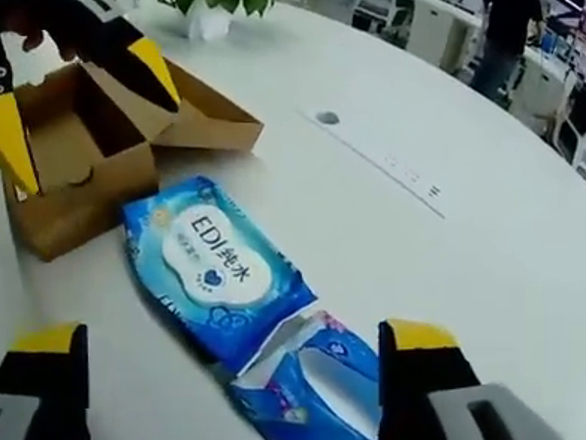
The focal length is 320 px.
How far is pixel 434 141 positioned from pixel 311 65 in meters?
0.324

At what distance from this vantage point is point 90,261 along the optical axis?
0.899 ft

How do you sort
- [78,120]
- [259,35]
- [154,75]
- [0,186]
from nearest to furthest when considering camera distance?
[154,75]
[0,186]
[78,120]
[259,35]

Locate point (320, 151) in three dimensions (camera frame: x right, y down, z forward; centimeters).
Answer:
(4.1, -9.7, 44.6)

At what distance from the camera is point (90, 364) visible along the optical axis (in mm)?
212

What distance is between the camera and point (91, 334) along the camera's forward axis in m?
0.229

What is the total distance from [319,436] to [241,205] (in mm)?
257

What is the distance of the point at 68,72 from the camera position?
367mm

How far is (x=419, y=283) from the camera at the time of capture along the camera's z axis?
0.331 metres

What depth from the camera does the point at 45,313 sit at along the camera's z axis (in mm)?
225

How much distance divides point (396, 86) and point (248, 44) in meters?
0.378

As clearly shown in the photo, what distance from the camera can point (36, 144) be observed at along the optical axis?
357 mm

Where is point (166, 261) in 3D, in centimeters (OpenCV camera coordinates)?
(-10.8, 3.7, 25.7)

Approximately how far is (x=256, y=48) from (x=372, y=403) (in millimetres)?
744

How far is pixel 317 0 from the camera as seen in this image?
4.201m

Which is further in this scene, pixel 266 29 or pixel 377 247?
pixel 266 29

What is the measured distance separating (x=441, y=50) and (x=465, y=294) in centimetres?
291.9

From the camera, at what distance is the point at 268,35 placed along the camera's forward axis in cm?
76.1

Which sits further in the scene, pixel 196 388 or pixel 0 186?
pixel 0 186

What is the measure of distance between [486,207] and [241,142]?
391mm

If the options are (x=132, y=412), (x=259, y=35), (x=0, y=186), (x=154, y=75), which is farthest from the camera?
(x=259, y=35)

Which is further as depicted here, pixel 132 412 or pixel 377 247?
pixel 377 247

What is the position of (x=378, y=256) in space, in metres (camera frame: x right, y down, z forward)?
(0.098, 0.042, 0.345)
